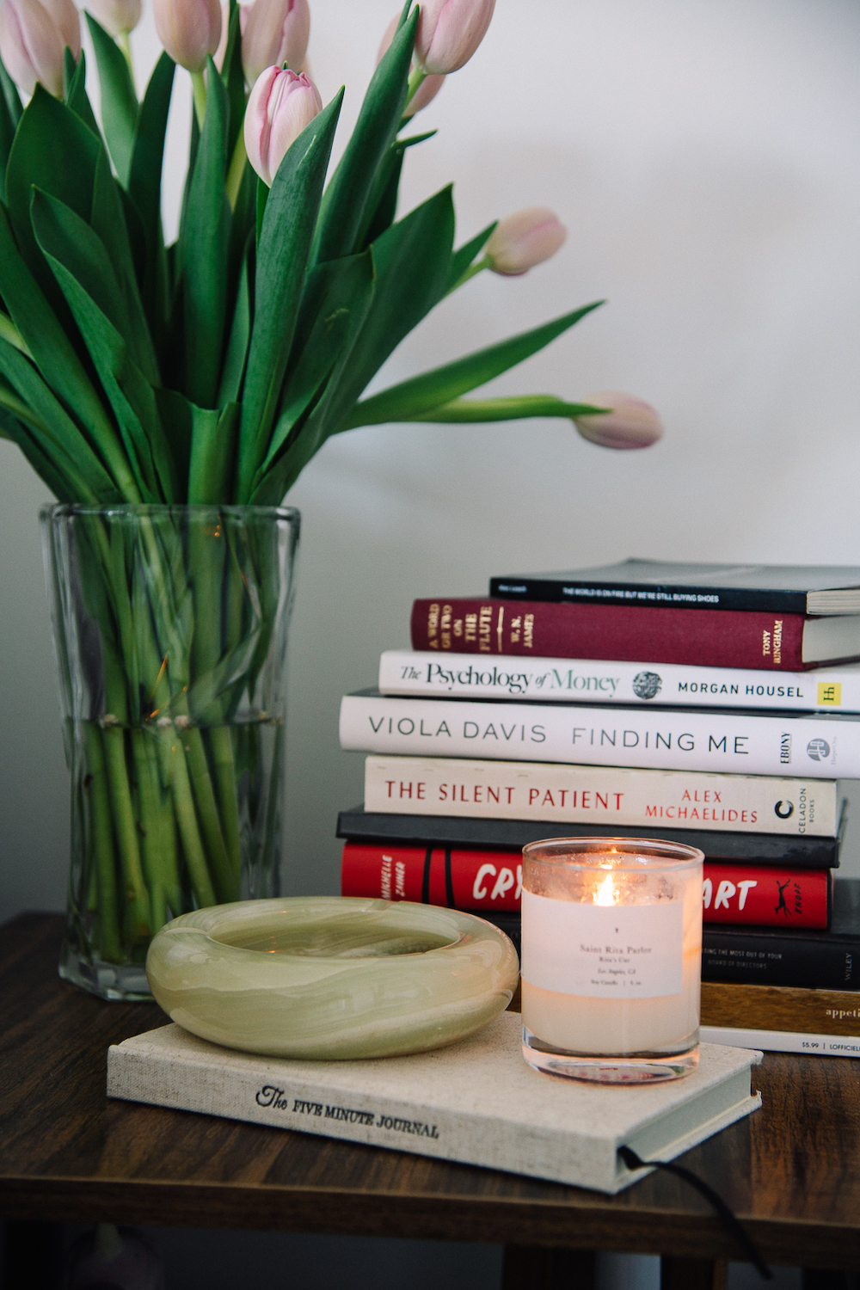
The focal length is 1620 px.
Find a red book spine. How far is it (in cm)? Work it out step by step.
Position in the image: (506, 885)
Opposite edges: (340, 869), (828, 900)
Apparent size = √((828 - 340)² + (900 - 869)²) = 489 px
Real size ≈ 21.1 cm
Depth = focal length · real size / apparent size = 1620 · 21.1 / 489 = 69.9 cm
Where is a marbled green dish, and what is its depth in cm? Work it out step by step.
Position in the image: (332, 977)
Opposite edges: (149, 974), (514, 977)
Apparent size = √((514 - 149)² + (977 - 974)²) = 365 px
Real size ≈ 13.5 cm
Depth = focal length · real size / apparent size = 1620 · 13.5 / 365 = 59.9 cm
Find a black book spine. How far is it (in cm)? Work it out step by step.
Position in the image: (534, 833)
Opposite edges: (340, 826), (836, 849)
Apparent size = √((836 - 340)² + (849 - 826)²) = 497 px
Real size ≈ 21.5 cm
Depth = focal length · real size / apparent size = 1620 · 21.5 / 497 = 70.1 cm
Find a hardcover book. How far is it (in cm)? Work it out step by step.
Position in the image: (447, 1101)
Opposite edges: (107, 1075), (757, 1106)
Apparent size = √((757 - 107)² + (1106 - 1075)²) = 651 px
Real size ≈ 23.0 cm
Depth = focal length · real size / apparent size = 1620 · 23.0 / 651 = 57.2 cm
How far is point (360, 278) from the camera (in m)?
0.68
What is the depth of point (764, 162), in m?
0.90
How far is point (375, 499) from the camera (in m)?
0.94
